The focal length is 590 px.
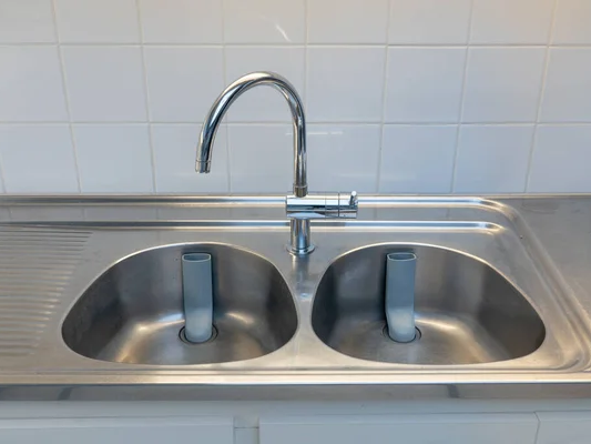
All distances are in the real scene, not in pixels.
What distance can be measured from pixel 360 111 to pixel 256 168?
0.75ft

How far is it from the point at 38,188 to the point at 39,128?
125mm

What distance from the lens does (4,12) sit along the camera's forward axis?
104 centimetres

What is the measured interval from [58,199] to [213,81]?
0.39 m

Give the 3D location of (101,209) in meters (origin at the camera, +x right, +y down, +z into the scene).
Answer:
(-0.38, -0.02, 1.16)

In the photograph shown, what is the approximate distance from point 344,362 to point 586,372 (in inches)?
11.4

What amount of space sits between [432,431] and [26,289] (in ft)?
2.09

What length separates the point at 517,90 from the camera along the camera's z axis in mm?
1107

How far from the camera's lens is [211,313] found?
3.51ft

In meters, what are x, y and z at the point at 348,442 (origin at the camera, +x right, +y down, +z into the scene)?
(0.07, 0.28, 0.74)

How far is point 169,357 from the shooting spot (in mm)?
1015

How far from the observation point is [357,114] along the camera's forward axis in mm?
1119

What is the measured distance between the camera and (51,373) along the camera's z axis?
725 mm

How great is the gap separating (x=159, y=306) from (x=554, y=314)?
25.9 inches

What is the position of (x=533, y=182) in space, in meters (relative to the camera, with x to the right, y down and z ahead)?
(0.48, -0.08, 1.19)

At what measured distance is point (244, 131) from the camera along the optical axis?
3.70 feet

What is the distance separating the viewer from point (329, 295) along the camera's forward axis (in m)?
1.01

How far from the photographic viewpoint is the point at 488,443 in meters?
0.76
